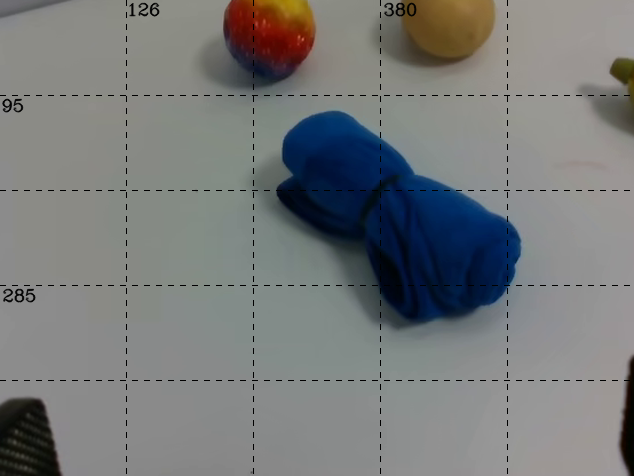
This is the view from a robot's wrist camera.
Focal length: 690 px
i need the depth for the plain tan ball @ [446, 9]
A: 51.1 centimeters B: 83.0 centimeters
A
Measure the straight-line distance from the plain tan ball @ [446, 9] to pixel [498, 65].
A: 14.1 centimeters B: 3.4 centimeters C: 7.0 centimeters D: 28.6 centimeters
C
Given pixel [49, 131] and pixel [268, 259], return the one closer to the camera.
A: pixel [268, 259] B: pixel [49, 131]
A
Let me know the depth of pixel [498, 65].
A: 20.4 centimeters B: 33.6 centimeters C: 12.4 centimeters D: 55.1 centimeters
D
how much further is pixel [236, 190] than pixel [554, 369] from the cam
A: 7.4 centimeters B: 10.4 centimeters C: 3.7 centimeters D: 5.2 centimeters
B
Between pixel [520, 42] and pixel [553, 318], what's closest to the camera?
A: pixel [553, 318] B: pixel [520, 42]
A
